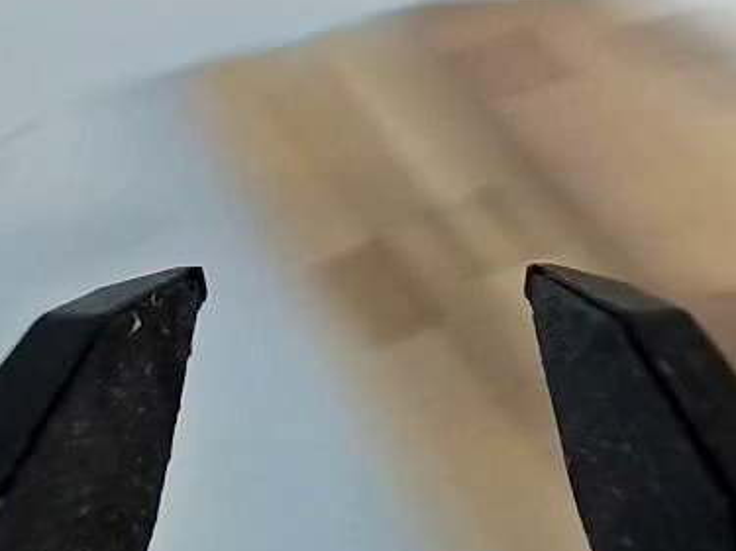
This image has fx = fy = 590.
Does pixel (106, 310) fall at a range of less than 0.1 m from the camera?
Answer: Yes
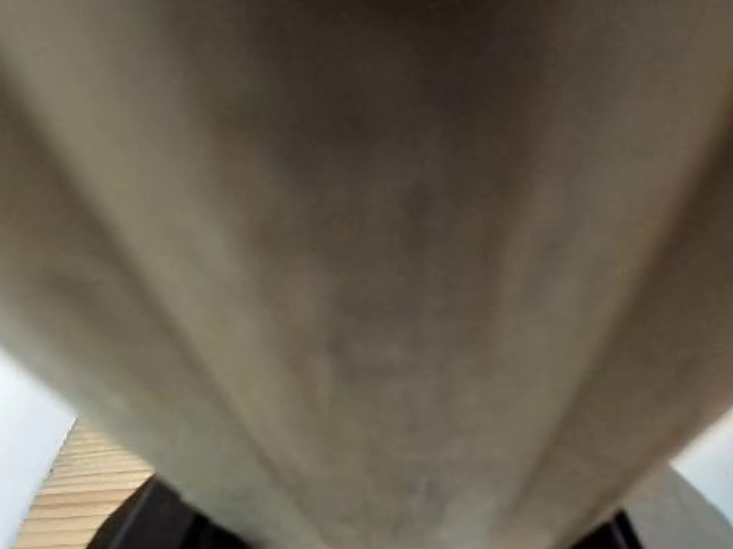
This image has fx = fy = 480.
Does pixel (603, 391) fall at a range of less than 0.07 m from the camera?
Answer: Yes
